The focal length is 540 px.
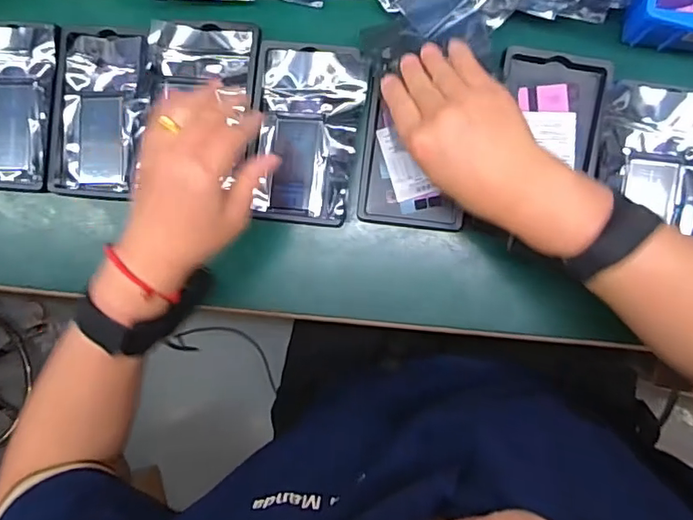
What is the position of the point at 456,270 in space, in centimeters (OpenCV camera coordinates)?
(9.7, 0.9, 48.3)

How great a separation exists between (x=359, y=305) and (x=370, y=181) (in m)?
0.119

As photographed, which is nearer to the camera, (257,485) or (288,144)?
(257,485)

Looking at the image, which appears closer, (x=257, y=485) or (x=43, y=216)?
(x=257, y=485)

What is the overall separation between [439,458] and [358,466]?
0.047m

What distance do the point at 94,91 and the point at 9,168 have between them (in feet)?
0.370

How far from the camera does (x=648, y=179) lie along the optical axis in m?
0.469

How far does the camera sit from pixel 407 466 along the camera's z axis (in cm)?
31.0

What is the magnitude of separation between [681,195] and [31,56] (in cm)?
60.5

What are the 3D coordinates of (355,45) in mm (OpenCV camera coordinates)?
(8, -191, 479)

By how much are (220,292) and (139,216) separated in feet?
0.568

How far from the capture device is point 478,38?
457 millimetres

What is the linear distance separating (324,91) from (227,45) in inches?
4.10

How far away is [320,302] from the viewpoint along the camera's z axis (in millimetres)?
527

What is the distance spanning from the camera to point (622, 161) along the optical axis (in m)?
0.467

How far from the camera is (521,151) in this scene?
36.1 centimetres

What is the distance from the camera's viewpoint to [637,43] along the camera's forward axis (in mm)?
463

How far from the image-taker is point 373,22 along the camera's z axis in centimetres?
48.0

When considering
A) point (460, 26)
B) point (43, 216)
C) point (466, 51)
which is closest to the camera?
point (466, 51)

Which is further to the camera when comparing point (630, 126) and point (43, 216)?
point (43, 216)

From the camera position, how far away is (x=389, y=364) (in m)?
0.548

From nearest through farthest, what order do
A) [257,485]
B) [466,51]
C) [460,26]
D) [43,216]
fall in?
[257,485] < [466,51] < [460,26] < [43,216]

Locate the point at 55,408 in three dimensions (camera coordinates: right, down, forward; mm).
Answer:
(-209, 107, 382)
